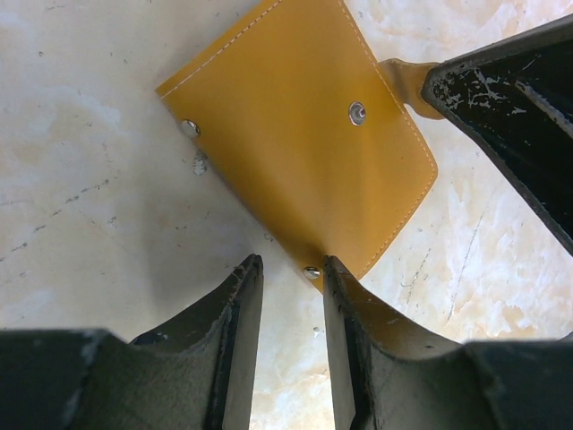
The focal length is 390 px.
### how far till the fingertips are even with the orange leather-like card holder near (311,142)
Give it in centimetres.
3cm

